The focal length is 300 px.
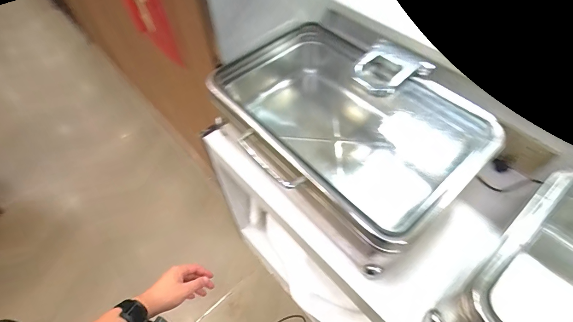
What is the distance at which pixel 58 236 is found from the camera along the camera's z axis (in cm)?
145.7

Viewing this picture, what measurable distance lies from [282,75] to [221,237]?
97.4cm

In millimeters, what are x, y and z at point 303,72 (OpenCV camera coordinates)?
(50, -261, 883)

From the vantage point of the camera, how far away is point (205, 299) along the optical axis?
138.7 cm

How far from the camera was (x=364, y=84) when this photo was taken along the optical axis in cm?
71.1

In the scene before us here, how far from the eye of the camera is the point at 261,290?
4.233ft

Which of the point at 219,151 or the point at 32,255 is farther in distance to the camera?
the point at 32,255

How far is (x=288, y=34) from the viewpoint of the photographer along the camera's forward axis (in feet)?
2.58

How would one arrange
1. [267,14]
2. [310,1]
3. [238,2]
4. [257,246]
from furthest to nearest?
1. [257,246]
2. [310,1]
3. [267,14]
4. [238,2]

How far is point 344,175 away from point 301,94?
0.32 metres

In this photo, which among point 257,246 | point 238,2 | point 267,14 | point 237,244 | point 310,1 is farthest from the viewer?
point 237,244

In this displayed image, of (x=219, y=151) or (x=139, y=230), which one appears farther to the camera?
(x=139, y=230)

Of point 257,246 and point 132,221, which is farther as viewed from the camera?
point 132,221

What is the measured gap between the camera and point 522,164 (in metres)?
0.71

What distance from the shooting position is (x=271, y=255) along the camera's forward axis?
131.1 cm

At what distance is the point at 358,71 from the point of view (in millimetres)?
676

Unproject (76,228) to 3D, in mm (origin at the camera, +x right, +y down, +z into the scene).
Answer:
(-1040, 336, 1477)

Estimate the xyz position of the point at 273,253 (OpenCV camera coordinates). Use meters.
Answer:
(-0.056, 0.405, 1.309)

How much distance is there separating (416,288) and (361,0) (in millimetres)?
793

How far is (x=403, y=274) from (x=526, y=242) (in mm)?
260

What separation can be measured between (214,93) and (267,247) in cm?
80.7

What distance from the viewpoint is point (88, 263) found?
4.883ft

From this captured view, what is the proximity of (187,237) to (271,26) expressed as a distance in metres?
1.14
